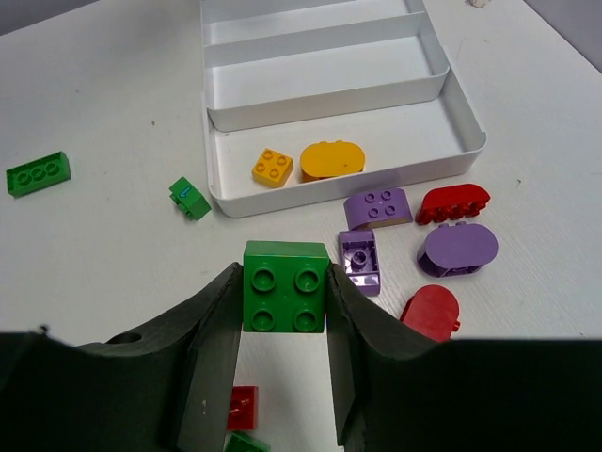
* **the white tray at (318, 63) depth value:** 44.5cm
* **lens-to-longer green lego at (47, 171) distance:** 40.3cm
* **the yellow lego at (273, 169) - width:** 3.6cm
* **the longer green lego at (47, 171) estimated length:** 7.0cm
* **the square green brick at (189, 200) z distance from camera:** 35.5cm
